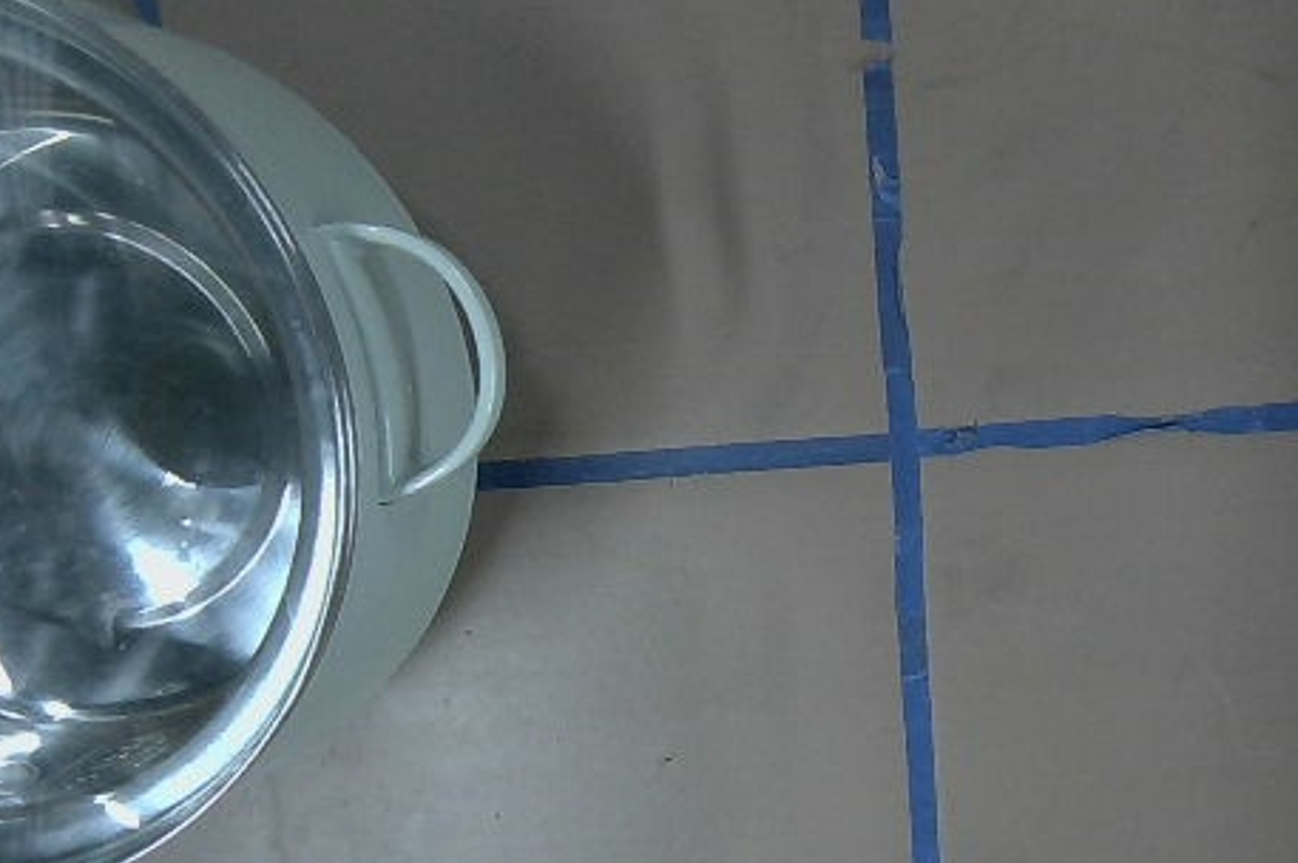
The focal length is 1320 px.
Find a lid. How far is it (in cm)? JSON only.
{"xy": [120, 449], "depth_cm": 42.4}
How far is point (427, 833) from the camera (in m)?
0.49
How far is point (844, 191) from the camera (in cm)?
44.6
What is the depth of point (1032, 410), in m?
0.46
